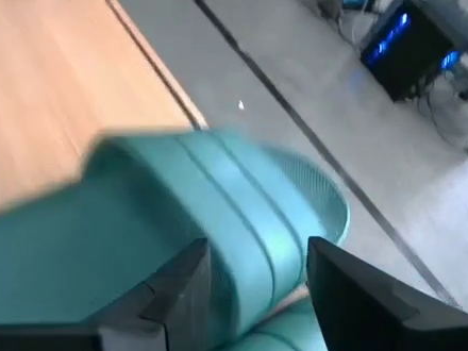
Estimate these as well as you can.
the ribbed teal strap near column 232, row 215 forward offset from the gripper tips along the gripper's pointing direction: 2 cm.
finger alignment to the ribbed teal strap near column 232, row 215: Left by 1 cm, up by 0 cm.
